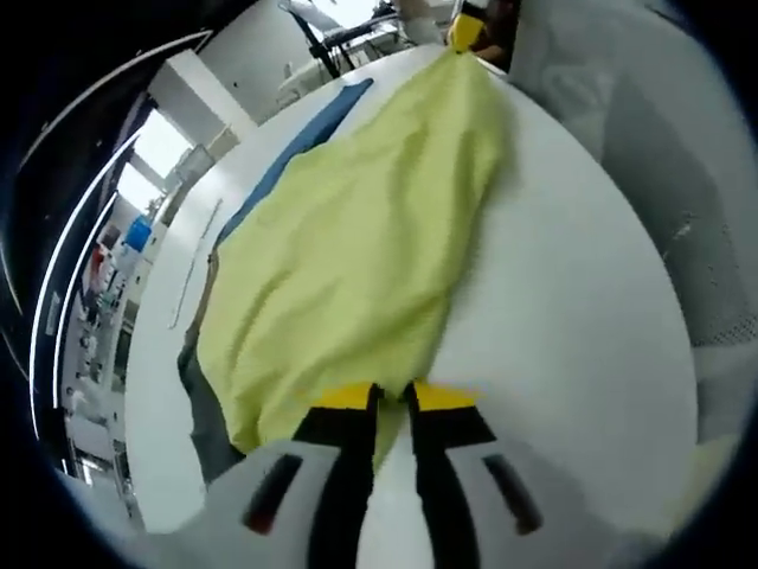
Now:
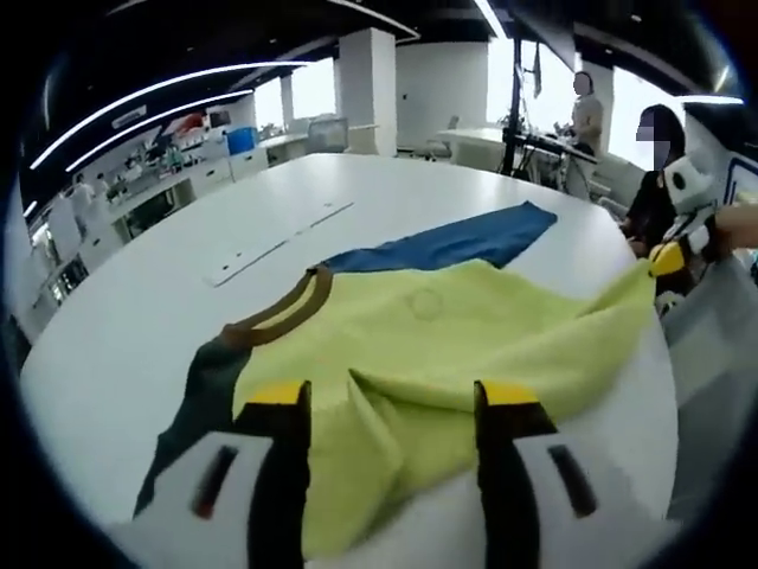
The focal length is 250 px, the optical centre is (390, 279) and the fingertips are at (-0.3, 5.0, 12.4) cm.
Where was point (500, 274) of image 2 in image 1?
[311, 152]
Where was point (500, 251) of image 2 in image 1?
[313, 139]
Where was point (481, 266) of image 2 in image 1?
[297, 158]
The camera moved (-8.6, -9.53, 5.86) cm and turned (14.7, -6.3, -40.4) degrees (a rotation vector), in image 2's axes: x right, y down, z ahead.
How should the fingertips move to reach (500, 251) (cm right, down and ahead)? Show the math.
In image 1: (313, 139)
Lens distortion: large, but it mostly cancels out here
Corrected for the turn = (313, 139) rotated by (-14.7, 6.3, 40.4) degrees = (422, 205)
Shift in x = 422 − 500 = -78 px
Pixels from centre = 422 − 390 = 32 px
Depth = (focal length × move right − pixels from centre × move ahead) ÷ shift = (250 × (-8.6) − 32 × 5.86) ÷ (-78) = (-2150 − 187.52) ÷ (-78) = -2337.52 ÷ (-78) = 30.0 cm
Right of the camera ≈ 14.3 cm
Down from the camera ≈ -3.5 cm
Offset = (right, down, depth) − fingertips = (14.3, -3.5, 30.0) − (-0.3, 5.0, 12.4) = (14.6, -8.5, 17.6) cm
Would closing now pinch that exact spot? no
